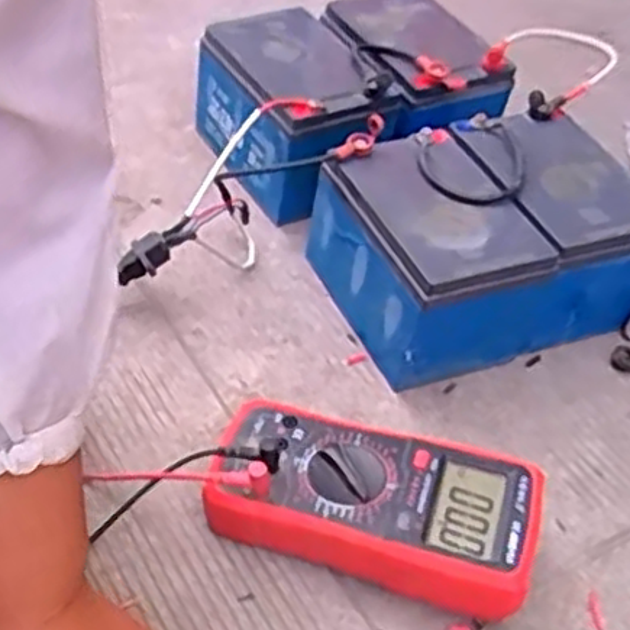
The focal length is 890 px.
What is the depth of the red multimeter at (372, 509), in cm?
52.8
